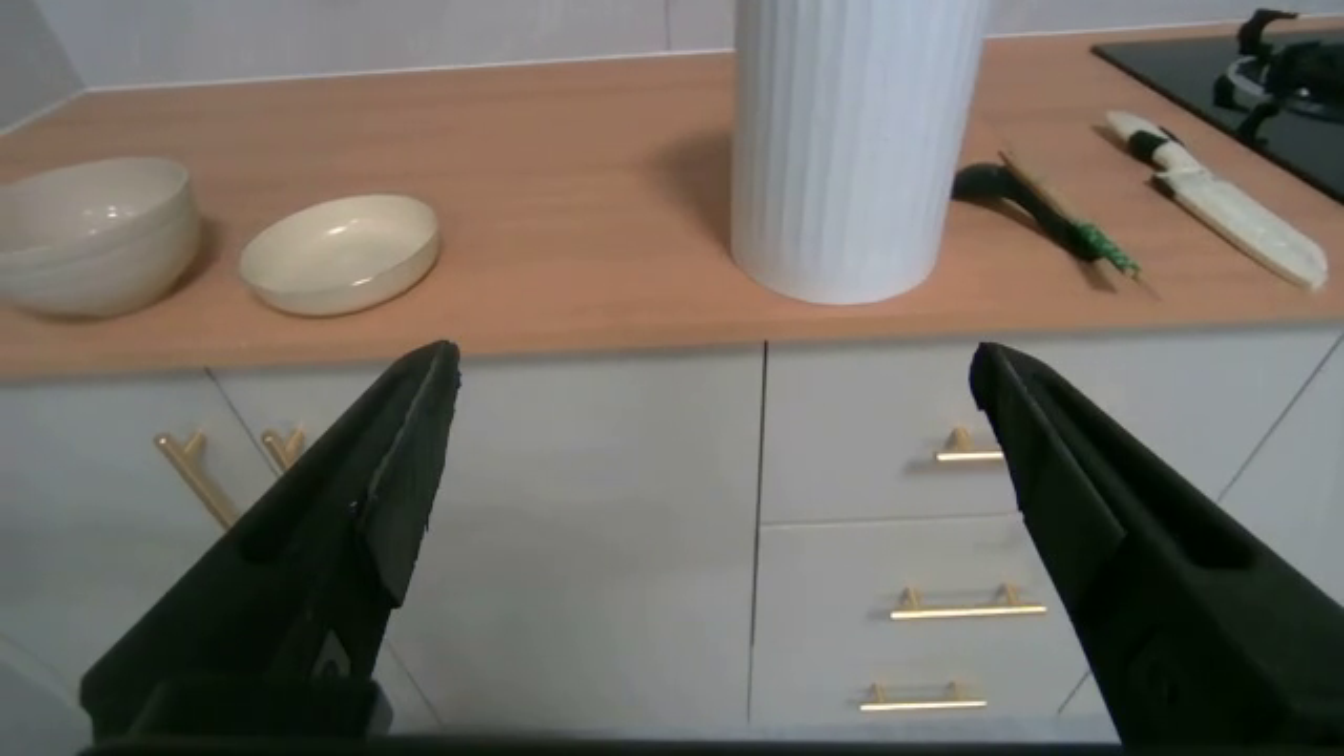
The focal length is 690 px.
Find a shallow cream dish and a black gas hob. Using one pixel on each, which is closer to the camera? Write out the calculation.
Shallow cream dish: at (343, 250), depth: about 49.8 cm
Black gas hob: at (1256, 51), depth: about 66.8 cm
Comparison: 49.8 < 66.8
Answer: shallow cream dish
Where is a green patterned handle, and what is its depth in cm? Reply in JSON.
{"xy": [1099, 242], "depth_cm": 43.7}
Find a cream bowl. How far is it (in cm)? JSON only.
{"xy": [89, 238], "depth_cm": 41.3}
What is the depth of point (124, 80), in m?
0.85
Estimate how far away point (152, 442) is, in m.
0.52
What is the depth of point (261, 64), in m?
0.84
